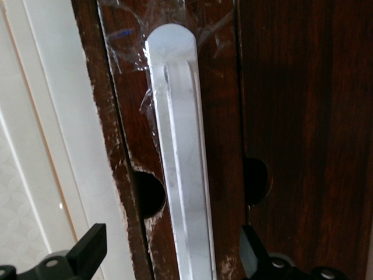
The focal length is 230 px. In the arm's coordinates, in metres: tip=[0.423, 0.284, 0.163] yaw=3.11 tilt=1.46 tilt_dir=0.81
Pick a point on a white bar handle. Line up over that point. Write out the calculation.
White bar handle: pixel (181, 175)
Going straight down, the gripper lands at: (181, 213)
Error right in the picture: about -0.019 m
Error up in the picture: about 0.025 m
Picture right, in the arm's axes = (cos(yaw), sin(yaw)) = (cos(3.11), sin(3.11)) = (-1.000, 0.032)
Picture up, in the arm's axes = (-sin(yaw), cos(yaw)) = (-0.032, -1.000)
Move = error right * picture right + error up * picture up = -0.019 * (-1.000, 0.032) + 0.025 * (-0.032, -1.000) = (0.018, -0.026) m
New position = tip + move = (0.423, 0.284) + (0.018, -0.026) = (0.441, 0.258) m
Distance to move = sqrt(0.018^2 + (-0.026)^2) = 0.032 m
Lined up to begin with (within 0.02 m)? 0.032 >= 0.02, so no
